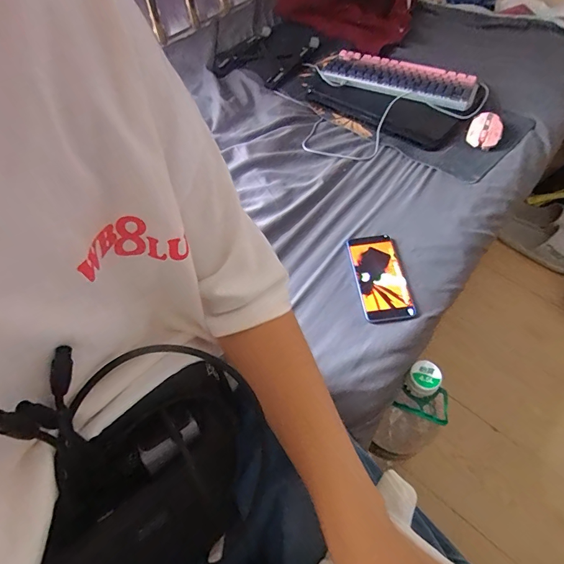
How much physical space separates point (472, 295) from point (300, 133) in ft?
2.05

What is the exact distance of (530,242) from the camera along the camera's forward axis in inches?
42.08

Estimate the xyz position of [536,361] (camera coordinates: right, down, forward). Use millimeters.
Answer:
(610, 190, 894)

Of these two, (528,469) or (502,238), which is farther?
(502,238)

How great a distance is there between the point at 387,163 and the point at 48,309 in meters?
0.76

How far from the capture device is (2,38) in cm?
15.2

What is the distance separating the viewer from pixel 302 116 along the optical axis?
887 mm

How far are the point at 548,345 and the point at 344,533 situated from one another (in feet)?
2.98

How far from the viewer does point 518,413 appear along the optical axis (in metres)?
0.84

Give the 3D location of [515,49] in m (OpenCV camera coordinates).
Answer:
(0.630, -0.628, 1.008)

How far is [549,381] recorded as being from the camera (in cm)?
86.3

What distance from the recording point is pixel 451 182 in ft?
2.45

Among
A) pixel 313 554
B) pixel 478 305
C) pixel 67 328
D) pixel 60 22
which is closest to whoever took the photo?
pixel 60 22

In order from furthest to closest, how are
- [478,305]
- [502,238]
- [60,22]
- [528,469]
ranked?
[502,238], [478,305], [528,469], [60,22]

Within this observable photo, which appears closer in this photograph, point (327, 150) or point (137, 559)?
point (137, 559)

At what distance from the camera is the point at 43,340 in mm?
212

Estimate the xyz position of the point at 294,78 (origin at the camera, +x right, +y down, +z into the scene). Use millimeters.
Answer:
(32, -540, 991)

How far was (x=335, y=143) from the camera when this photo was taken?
852 mm

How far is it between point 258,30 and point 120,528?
123.6cm

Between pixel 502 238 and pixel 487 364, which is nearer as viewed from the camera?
pixel 487 364

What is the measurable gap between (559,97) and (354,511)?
1.06 metres

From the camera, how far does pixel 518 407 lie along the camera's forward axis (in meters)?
0.85

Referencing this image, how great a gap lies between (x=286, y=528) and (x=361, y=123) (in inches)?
32.41
